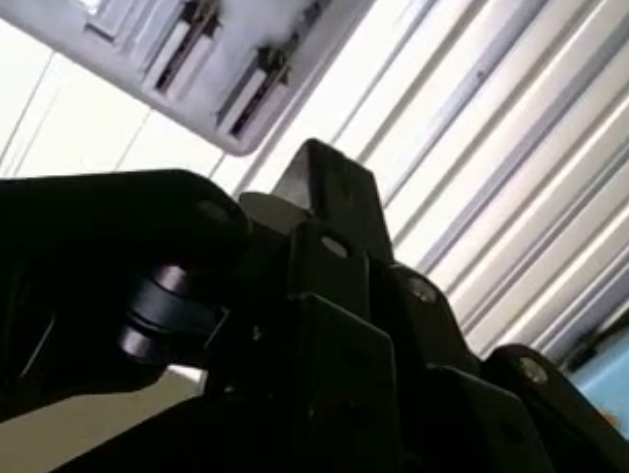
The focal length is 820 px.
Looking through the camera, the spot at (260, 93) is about 33.1 cm away.
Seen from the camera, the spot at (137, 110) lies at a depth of 36.2 cm.
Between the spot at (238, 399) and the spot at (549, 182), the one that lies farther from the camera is the spot at (549, 182).
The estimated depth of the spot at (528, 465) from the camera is 8.8 cm.
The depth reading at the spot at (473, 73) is 35.7 cm.
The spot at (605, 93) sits 36.2 cm from the camera.
